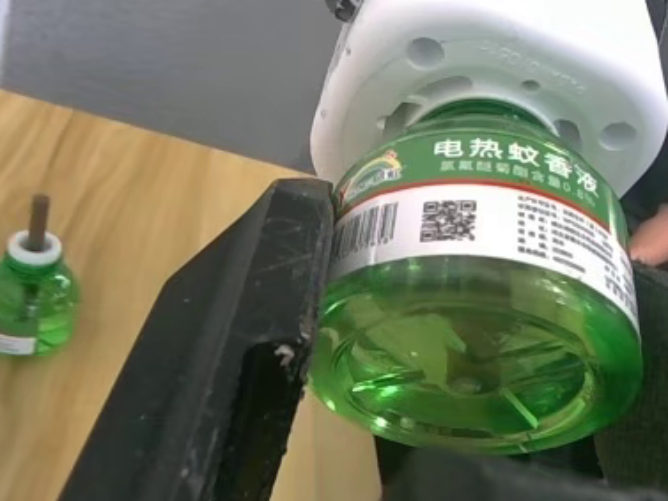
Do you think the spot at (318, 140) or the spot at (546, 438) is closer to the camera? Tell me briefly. The spot at (546, 438) sits closer.
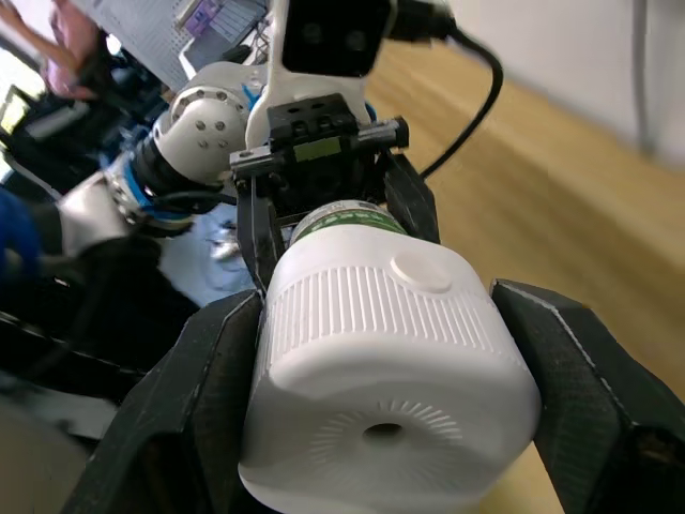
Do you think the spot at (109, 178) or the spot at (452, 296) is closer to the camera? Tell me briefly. The spot at (452, 296) sits closer.
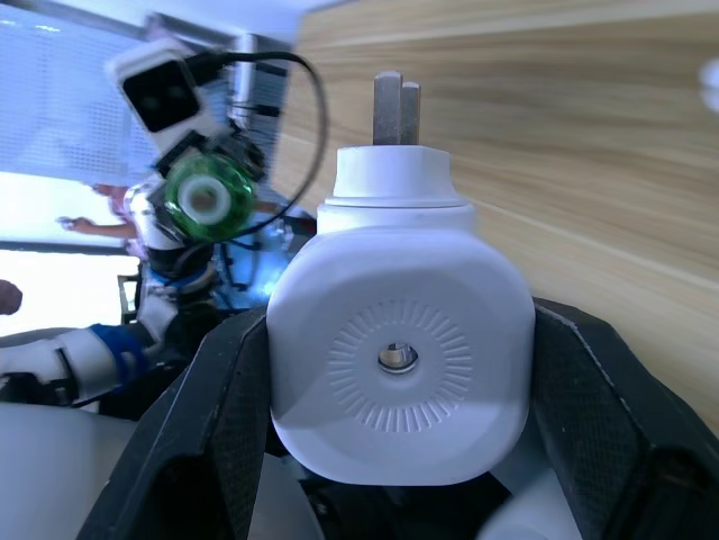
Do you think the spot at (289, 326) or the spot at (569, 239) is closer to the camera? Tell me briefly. The spot at (289, 326) sits closer.
